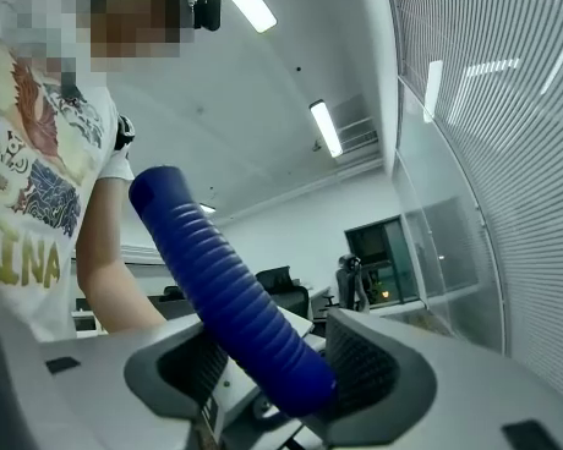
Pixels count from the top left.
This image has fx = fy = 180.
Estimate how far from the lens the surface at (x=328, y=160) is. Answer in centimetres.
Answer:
Around 396.9 centimetres.
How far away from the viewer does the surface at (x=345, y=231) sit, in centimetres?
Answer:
Estimated at 379.3 centimetres.
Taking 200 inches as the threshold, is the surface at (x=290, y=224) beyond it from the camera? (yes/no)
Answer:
No
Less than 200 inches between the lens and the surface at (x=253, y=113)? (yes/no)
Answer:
Yes
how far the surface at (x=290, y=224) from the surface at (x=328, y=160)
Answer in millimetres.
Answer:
approx 1707 millimetres
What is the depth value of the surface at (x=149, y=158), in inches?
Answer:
Close to 115.8 inches.
